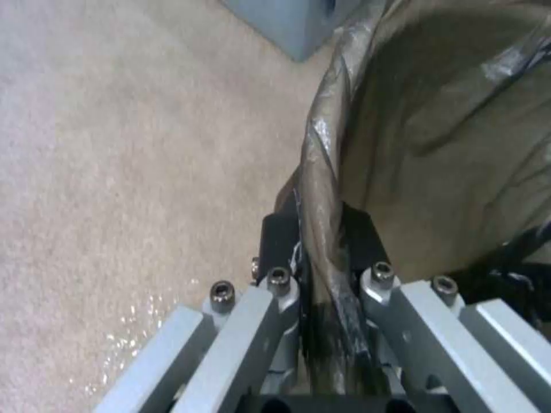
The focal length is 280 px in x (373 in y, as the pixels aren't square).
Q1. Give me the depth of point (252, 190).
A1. Close to 372 mm.

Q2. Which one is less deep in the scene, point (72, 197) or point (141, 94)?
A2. The nearer one is point (72, 197).

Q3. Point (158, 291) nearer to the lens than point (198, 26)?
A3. yes

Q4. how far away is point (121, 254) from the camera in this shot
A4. Looks like 318 mm.

